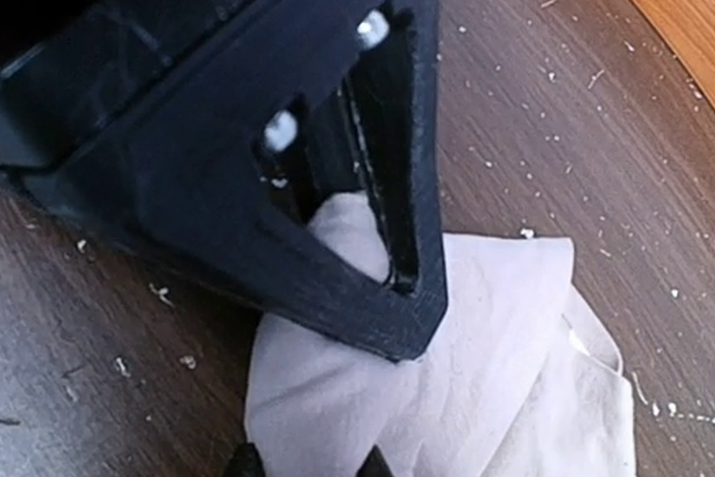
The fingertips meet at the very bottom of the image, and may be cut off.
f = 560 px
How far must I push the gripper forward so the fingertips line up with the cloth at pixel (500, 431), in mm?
13 mm
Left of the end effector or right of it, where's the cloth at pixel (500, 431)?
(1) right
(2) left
1
